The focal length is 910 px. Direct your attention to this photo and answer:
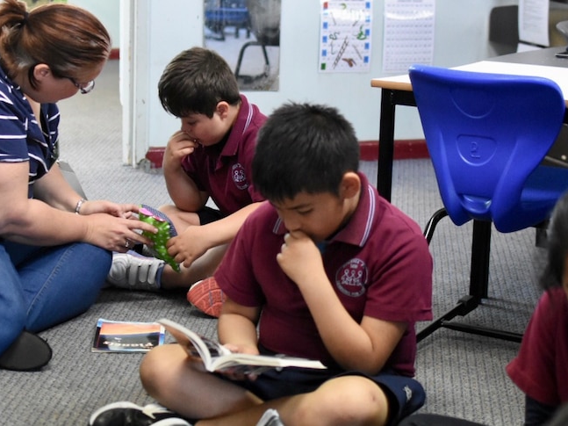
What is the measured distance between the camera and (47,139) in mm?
2179

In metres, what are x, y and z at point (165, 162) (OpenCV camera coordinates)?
(-0.30, -0.13, 2.30)

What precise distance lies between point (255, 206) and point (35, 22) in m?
0.66

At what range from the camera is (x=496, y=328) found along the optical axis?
87.5 inches

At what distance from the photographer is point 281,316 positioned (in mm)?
1573

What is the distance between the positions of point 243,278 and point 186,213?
855mm

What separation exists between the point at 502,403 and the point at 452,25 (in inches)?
95.1

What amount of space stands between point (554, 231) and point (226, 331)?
0.62m

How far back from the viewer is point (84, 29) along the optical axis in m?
1.92

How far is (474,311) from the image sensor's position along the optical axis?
7.73ft

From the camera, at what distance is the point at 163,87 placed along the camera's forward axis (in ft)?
6.80

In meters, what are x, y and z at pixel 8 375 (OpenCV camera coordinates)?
(-0.58, 0.34, 1.89)

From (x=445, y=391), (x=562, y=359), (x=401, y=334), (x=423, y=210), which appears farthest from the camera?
(x=423, y=210)

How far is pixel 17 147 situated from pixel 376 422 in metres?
0.98

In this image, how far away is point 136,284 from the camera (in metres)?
2.38

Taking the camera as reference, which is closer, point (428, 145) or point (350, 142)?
point (350, 142)

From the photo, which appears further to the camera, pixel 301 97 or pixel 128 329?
pixel 301 97

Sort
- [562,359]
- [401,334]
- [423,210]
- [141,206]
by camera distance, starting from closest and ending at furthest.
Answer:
[562,359] → [401,334] → [141,206] → [423,210]

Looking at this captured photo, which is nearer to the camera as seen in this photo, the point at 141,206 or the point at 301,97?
the point at 141,206

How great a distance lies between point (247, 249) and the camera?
1.56 m

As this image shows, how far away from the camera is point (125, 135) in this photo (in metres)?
3.74

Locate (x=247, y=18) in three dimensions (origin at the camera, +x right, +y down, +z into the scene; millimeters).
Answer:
(-148, -779, 3640)

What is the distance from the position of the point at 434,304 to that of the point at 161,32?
5.74 ft
